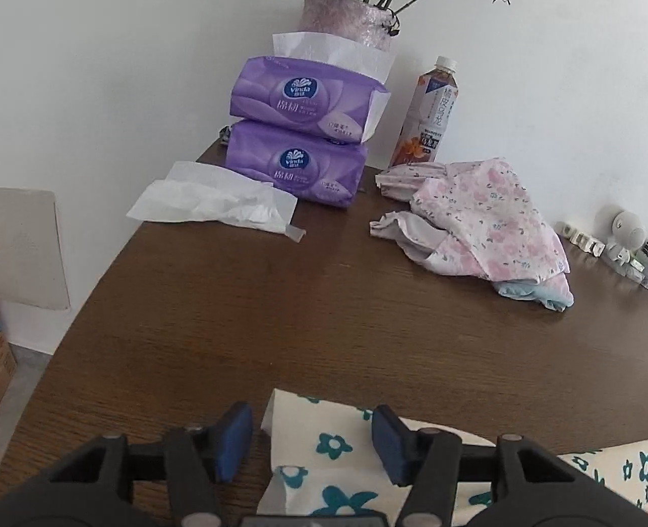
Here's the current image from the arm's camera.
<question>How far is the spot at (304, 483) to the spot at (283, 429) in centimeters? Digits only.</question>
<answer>2.6</answer>
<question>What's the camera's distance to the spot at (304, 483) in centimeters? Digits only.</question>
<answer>11.9</answer>
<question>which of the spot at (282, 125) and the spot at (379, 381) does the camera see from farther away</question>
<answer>spot at (282, 125)</answer>
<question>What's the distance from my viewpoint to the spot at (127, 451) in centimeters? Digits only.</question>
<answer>8.0</answer>
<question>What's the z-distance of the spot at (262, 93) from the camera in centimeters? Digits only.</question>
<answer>33.1</answer>
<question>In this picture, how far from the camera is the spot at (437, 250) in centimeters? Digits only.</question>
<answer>33.6</answer>
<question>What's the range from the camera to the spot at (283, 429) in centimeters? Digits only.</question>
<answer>13.9</answer>
